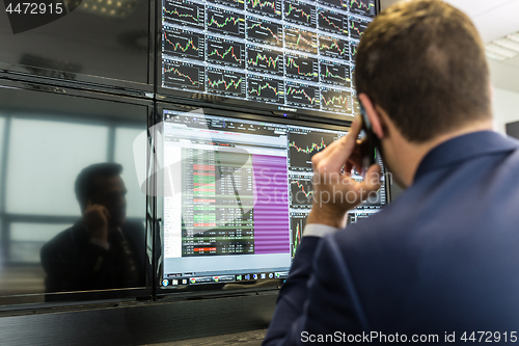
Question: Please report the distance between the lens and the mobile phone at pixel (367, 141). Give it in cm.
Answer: 90.7 cm

